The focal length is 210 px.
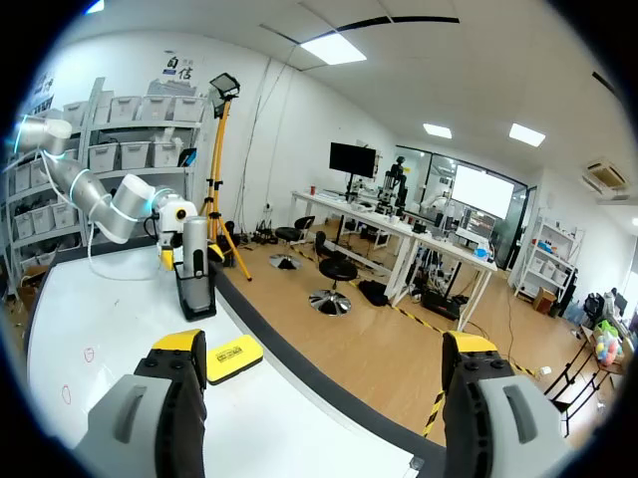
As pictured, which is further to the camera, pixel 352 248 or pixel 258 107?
pixel 352 248

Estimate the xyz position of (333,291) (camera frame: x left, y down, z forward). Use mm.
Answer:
(-79, 413, 1799)

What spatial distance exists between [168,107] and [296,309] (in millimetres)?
2123

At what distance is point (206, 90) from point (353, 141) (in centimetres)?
305.9

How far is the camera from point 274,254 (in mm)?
2498

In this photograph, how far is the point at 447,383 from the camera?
0.209ft

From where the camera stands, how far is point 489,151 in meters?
3.425

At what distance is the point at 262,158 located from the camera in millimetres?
2636

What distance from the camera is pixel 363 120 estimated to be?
3939mm

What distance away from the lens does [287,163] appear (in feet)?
9.789

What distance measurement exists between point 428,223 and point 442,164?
3305mm

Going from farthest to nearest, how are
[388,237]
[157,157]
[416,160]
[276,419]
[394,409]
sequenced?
[416,160]
[388,237]
[157,157]
[394,409]
[276,419]

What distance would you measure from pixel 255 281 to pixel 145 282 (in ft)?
5.101

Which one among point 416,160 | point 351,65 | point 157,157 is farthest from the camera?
point 416,160

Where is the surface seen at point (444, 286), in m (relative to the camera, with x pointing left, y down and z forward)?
(-1.498, 0.532, 2.290)

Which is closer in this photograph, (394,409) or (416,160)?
(394,409)

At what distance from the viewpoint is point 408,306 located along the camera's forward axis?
1.946m

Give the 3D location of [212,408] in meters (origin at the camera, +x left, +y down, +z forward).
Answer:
(0.156, 0.231, 0.194)

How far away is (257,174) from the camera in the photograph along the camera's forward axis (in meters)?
2.671

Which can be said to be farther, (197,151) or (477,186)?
(197,151)

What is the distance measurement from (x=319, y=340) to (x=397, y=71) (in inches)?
126.56

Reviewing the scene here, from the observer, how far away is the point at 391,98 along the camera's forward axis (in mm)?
2902

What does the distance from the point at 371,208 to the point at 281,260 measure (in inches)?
46.01
